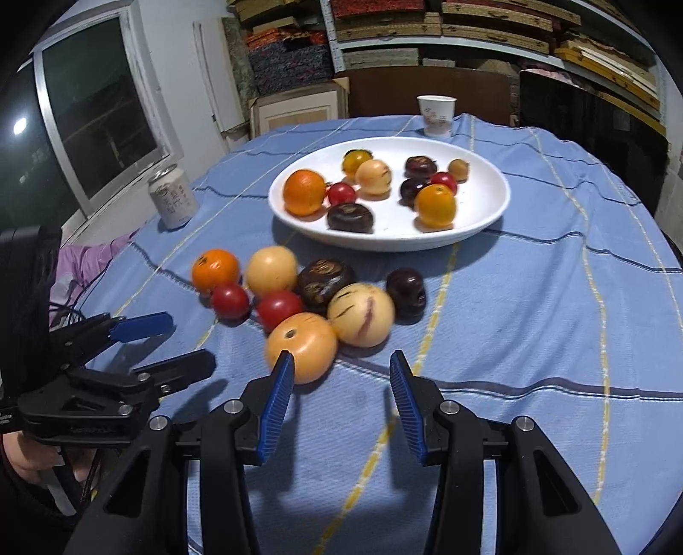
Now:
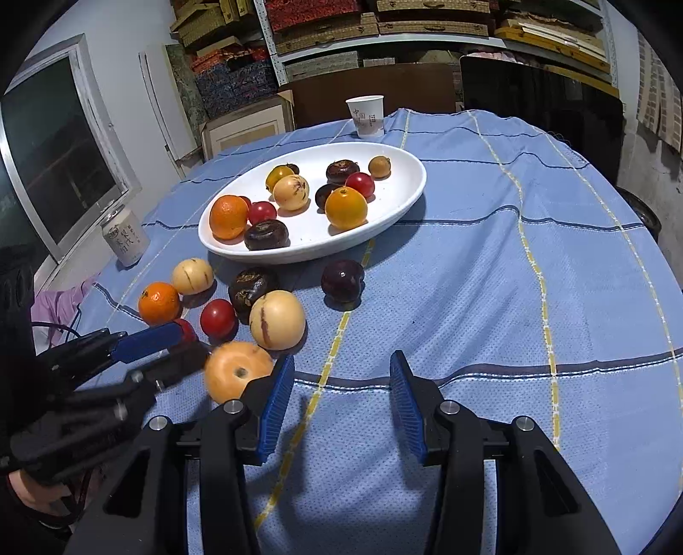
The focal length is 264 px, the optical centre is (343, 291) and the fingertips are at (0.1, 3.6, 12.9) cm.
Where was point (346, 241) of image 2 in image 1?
[437, 240]
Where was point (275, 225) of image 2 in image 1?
[363, 209]
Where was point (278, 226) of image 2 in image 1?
[367, 211]
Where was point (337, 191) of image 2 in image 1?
[431, 187]
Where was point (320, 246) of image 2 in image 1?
[410, 241]
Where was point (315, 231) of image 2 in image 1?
[399, 223]
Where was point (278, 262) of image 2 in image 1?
[365, 248]
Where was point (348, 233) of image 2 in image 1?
[441, 233]
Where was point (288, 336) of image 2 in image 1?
[385, 330]
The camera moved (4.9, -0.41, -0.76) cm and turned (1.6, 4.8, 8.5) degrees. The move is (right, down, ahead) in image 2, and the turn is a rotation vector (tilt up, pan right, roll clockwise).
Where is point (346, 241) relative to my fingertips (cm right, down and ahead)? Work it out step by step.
In image 1: (437, 240)
Lens distortion: too large to triangulate
Estimated depth ~ 19.4 cm
Right of the camera = (x - centre x) * depth / focal length = (346 - 343) * 19.4 / 264 = 0.2 cm
Down from the camera = (y - centre y) * depth / focal length = (241 - 291) * 19.4 / 264 = -3.7 cm
From the fingertips = (right, down, depth) - fingertips = (0.2, -3.7, 19.4) - (0.1, 3.6, 12.9) = (0.1, -7.3, 6.5) cm
Between the fingers? no
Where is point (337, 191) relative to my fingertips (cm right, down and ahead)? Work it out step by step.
In image 1: (431, 187)
Lens distortion: too large to triangulate
Estimated depth ~ 21.4 cm
Right of the camera ~ -0.5 cm
Down from the camera ~ -8.6 cm
From the fingertips = (right, down, depth) - fingertips = (-0.5, -8.6, 21.4) - (0.1, 3.6, 12.9) = (-0.6, -12.2, 8.5) cm
Between the fingers? no
